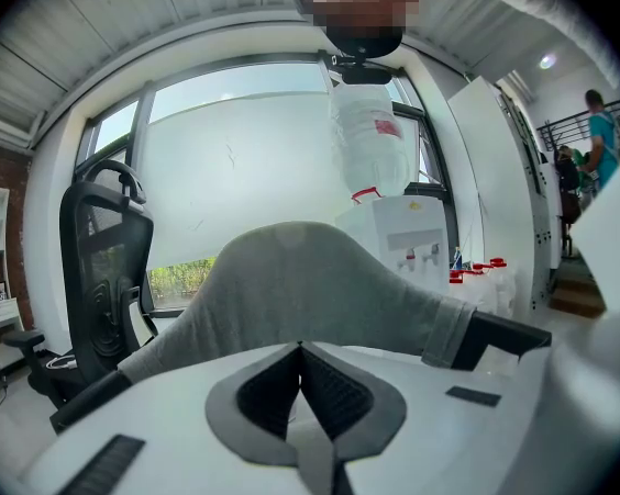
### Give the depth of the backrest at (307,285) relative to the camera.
304 millimeters

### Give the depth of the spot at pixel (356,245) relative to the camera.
308 millimeters

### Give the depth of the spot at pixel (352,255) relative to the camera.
302 millimeters

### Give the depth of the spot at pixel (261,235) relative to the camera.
322 millimeters

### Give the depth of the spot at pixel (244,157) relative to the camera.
1024 millimeters

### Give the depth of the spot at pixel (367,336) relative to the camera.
276 millimeters

